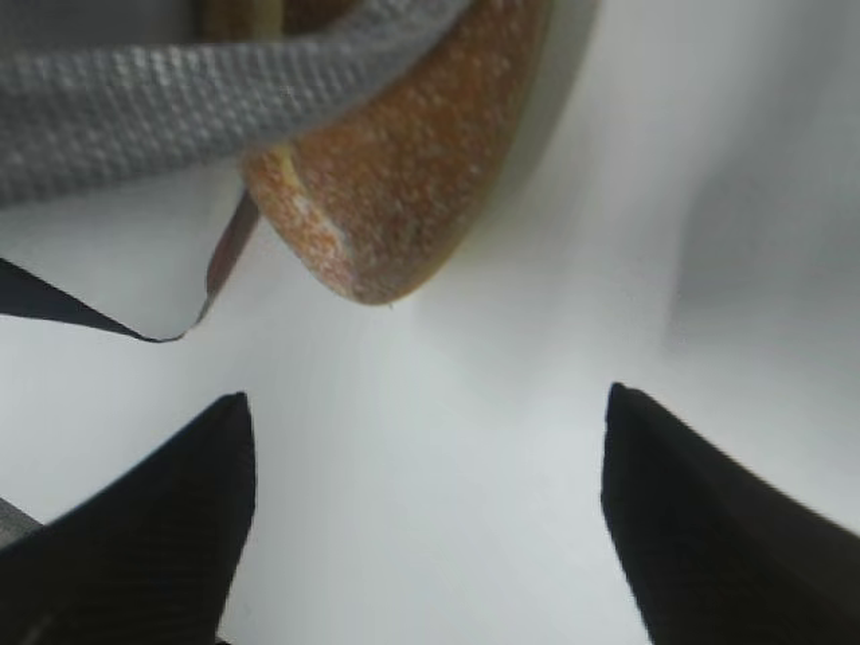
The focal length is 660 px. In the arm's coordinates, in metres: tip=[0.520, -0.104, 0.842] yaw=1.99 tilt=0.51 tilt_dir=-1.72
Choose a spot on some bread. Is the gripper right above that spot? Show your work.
Bread: at (403, 175)
Going straight down, the gripper lands at: (520, 360)
Error right in the picture ~ -0.007 m
Error up in the picture ~ 0.047 m
Picture right, in the arm's axes = (cos(yaw), sin(yaw)) = (cos(1.99), sin(1.99)) = (-0.407, 0.913)
Picture up, in the arm's axes = (-sin(yaw), cos(yaw)) = (-0.913, -0.407)
Move = error right * picture right + error up * picture up = -0.007 * (-0.407, 0.913) + 0.047 * (-0.913, -0.407) = (-0.040, -0.026) m
Target = tip + move = (0.520, -0.104) + (-0.040, -0.026) = (0.480, -0.130) m
Distance to move = sqrt((-0.040)**2 + (-0.026)**2) = 0.048 m
Lined up (within 0.02 m)? 0.048 >= 0.02, so no
